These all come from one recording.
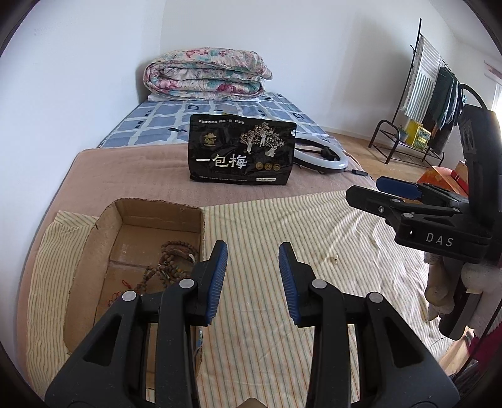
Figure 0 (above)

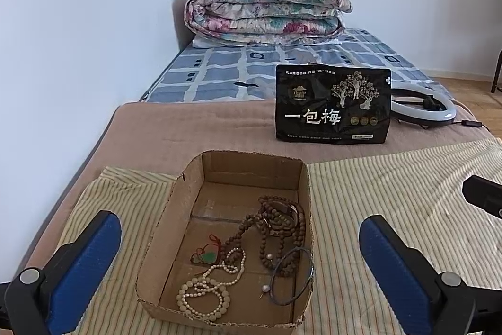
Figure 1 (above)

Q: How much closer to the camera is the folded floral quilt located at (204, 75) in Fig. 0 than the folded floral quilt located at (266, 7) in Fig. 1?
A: 0.275 metres
